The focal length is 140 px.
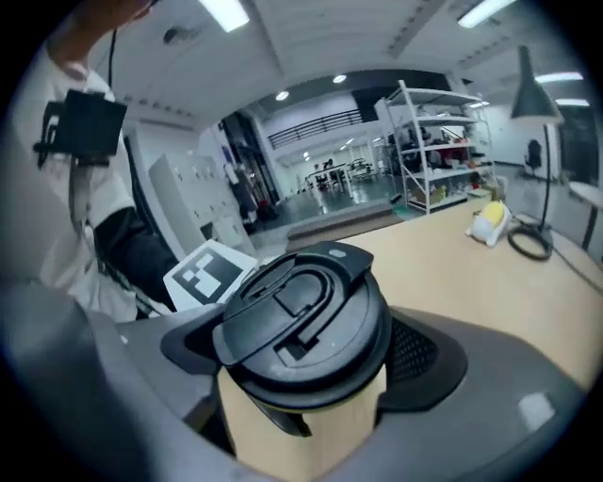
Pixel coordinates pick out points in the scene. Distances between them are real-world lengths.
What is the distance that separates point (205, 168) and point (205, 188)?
32.8 centimetres

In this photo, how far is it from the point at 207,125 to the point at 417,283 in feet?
10.627

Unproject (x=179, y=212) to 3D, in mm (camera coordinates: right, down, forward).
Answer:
(-1332, -252, 1185)

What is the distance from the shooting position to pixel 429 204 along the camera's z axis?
156.0cm

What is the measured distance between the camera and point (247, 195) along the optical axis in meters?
2.603

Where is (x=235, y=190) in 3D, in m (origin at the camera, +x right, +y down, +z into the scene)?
(-1.370, -0.879, 2.484)

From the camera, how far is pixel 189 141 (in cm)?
169.8

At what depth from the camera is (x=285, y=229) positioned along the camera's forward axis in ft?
8.185

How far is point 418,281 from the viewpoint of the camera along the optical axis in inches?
9.29

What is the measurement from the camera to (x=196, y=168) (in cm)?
136.5

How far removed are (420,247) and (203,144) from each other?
3.274m

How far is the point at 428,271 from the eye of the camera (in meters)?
0.246

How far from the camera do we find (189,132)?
168.6cm

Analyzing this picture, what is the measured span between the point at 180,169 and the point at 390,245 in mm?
1899

